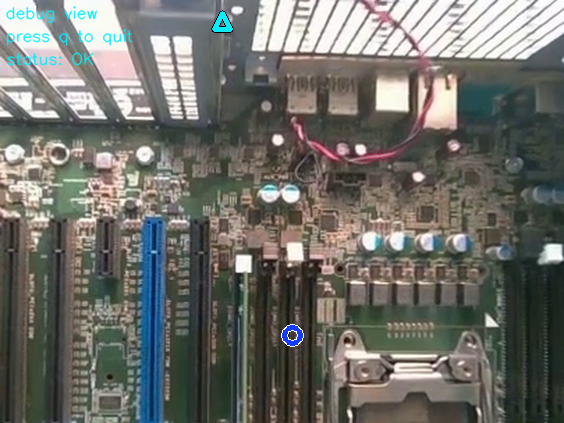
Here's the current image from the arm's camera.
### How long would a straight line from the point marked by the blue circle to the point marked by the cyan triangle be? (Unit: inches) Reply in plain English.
A string stretched from the point marked by the blue circle to the point marked by the cyan triangle would measure 5.6 inches.

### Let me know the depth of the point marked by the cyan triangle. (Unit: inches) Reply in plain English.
Relative to the camera, the point marked by the cyan triangle sits at a depth of 6.1 inches.

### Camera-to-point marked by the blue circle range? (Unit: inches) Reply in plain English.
Looking through the camera, the point marked by the blue circle is about 9.6 inches away.

